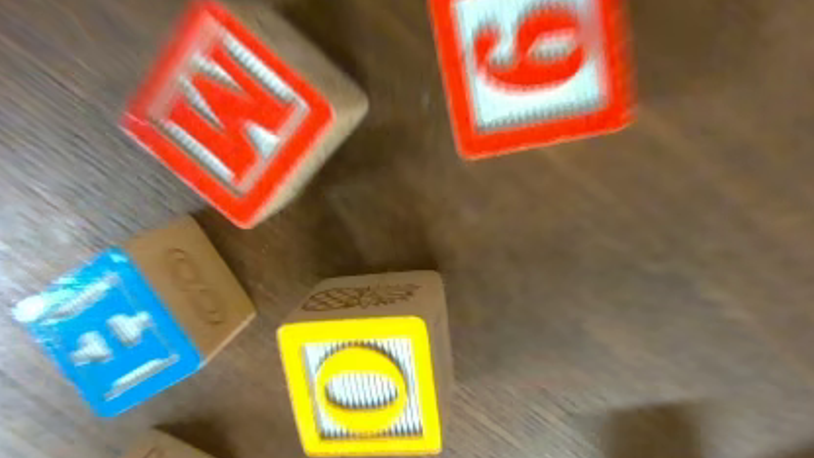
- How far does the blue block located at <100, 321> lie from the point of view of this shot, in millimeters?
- 130 mm
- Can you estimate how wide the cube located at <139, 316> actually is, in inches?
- 1 in
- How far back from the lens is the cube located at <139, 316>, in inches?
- 5 in
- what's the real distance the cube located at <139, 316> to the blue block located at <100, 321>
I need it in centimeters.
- 1 cm
